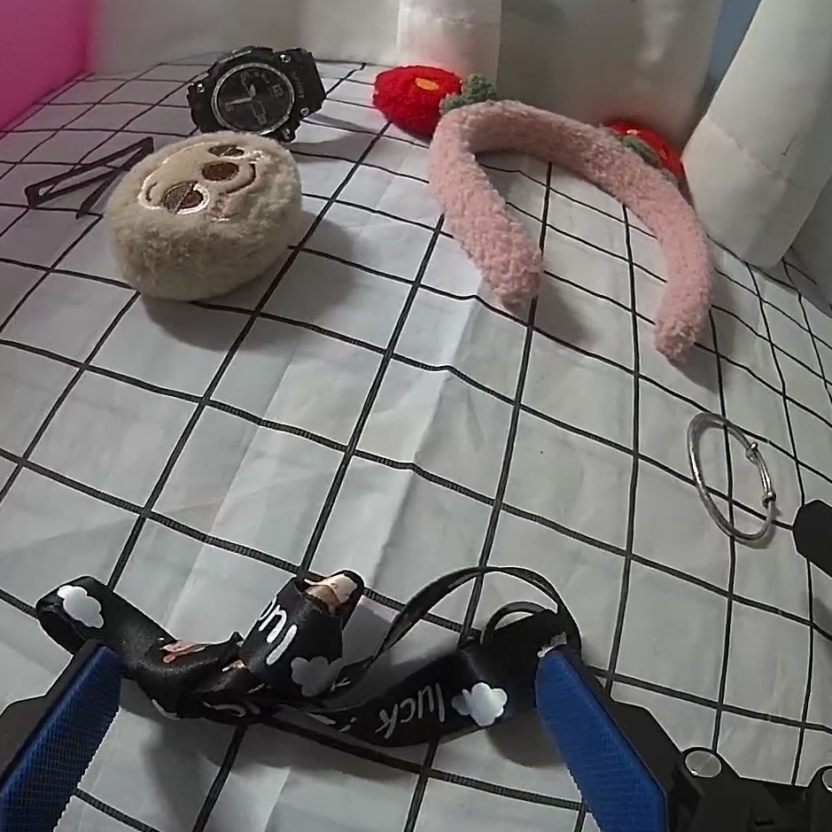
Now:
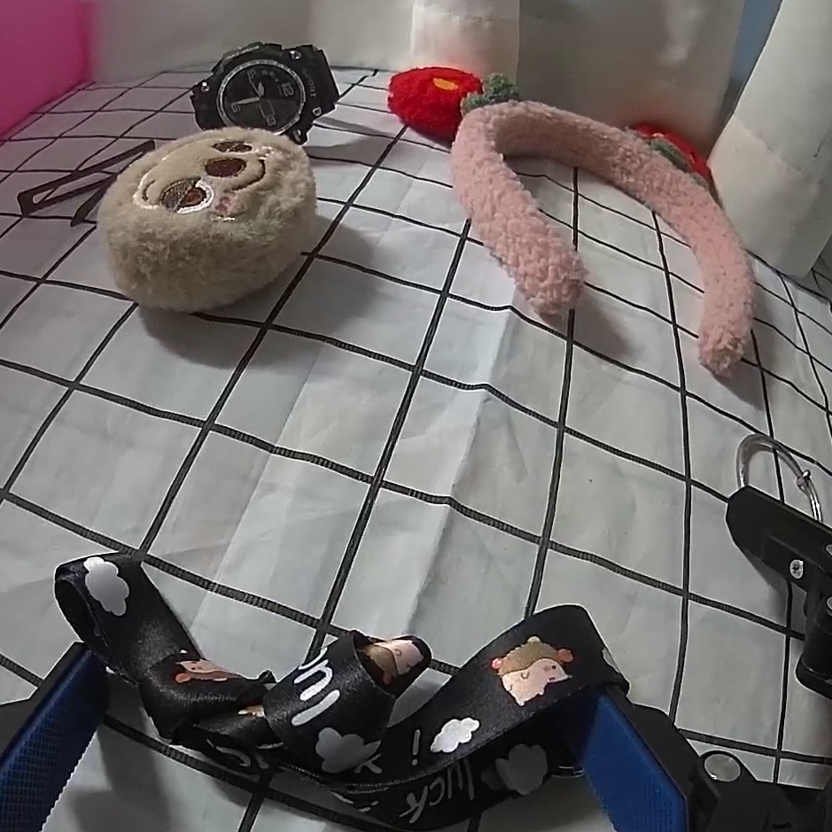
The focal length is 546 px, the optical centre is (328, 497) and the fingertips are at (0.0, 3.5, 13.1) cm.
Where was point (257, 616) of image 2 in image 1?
[246, 564]
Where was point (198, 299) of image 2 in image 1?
[196, 290]
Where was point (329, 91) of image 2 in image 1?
[316, 93]
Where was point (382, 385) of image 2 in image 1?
[356, 366]
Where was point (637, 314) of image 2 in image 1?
[597, 302]
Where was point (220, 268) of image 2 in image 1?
[215, 264]
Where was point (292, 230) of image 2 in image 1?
[279, 229]
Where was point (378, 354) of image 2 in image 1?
[354, 339]
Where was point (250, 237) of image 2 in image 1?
[242, 236]
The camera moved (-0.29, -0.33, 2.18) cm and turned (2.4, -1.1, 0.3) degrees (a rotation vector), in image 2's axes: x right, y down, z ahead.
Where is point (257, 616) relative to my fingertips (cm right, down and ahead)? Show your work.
Match in image 1: (246, 564)
Lens distortion: too large to triangulate
Depth ≈ 12.0 cm
Right of the camera = (x - centre x) * depth / focal length = (257 - 328) * 12.0 / 546 = -1.6 cm
Down from the camera = (y - centre y) * depth / focal length = (616 - 497) * 12.0 / 546 = 2.6 cm
From the fingertips = (right, down, depth) - fingertips = (-1.6, 2.6, 12.0) - (0.0, 3.5, 13.1) = (-1.6, -0.9, -1.1) cm
Would the fingertips close on that exact spot? maybe
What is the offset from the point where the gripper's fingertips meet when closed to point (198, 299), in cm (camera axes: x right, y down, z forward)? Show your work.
Match in image 1: (196, 290)
Lens distortion: too large to triangulate
Depth ≈ 14.7 cm
Right of the camera ≈ -3.8 cm
Down from the camera ≈ -5.7 cm
From the fingertips = (right, down, depth) - fingertips = (-3.8, -5.7, 14.7) - (0.0, 3.5, 13.1) = (-3.8, -9.2, 1.6) cm
Would the fingertips close on that exact spot? no
